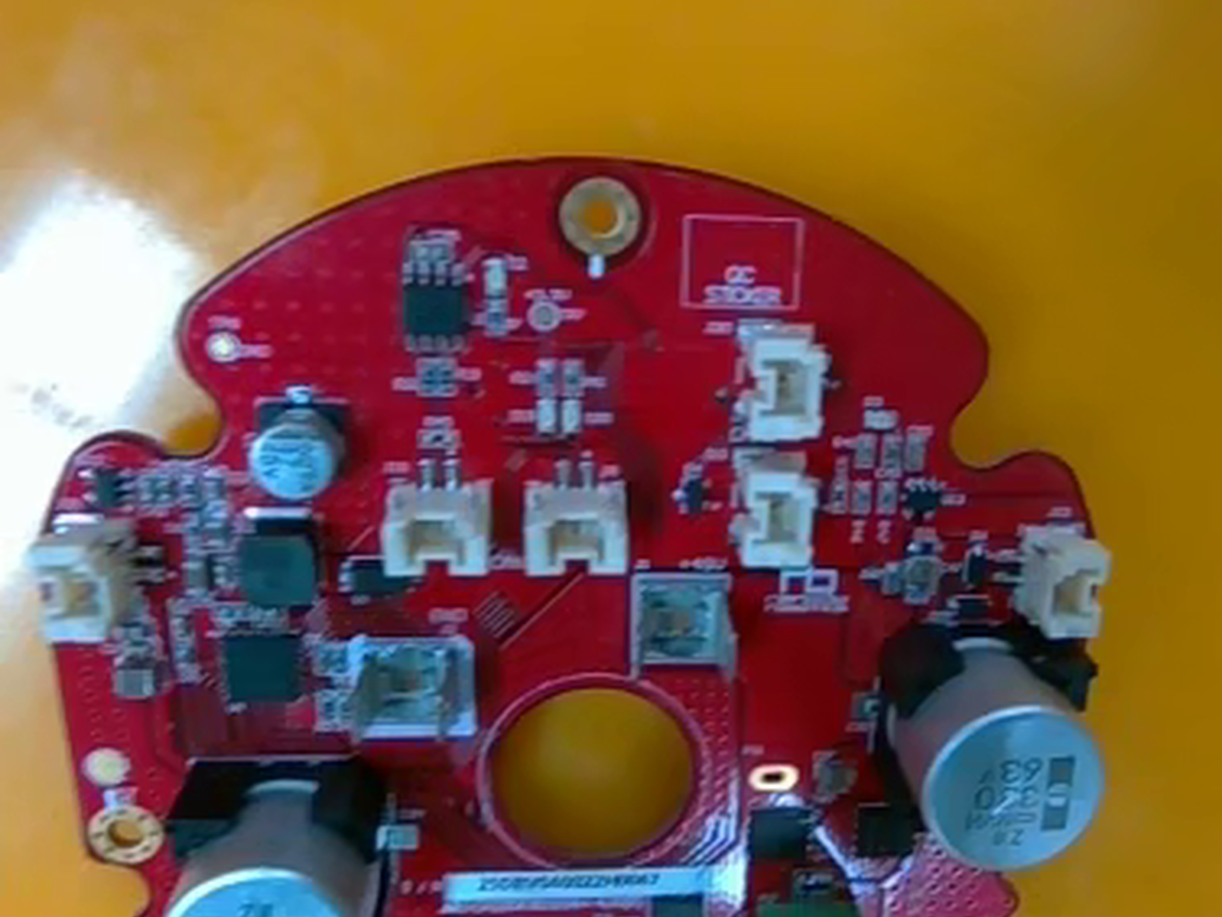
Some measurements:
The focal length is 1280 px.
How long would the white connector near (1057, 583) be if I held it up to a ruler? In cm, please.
1.0 centimeters
